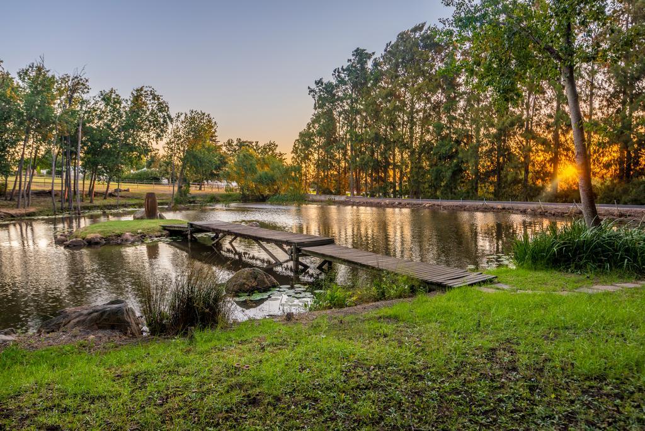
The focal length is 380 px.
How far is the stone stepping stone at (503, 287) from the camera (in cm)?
590.2
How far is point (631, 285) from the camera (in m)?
5.543
